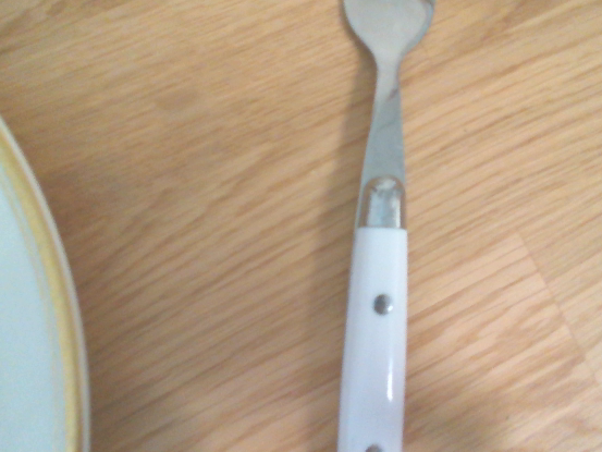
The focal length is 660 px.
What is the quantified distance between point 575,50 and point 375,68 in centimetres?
5.8

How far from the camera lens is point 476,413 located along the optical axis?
17.3 cm

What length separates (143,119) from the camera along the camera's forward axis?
0.566 feet

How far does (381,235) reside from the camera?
162 millimetres

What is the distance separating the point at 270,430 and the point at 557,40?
0.436 feet

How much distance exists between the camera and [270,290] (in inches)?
6.72

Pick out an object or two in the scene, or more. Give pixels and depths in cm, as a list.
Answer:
- white-handled fork (376,313): 15.6 cm

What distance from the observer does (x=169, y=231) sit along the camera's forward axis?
17.0 cm

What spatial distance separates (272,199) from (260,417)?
5.5cm

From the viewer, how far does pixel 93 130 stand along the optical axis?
17.1cm

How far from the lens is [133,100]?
17.3 cm

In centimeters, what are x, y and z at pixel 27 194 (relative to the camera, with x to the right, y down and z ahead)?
(-5.9, -0.7, 14.6)

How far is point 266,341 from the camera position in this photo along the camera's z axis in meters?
0.169

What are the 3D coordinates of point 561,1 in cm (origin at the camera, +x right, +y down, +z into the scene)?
(7.5, -6.4, 18.7)

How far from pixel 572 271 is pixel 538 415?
3.9cm
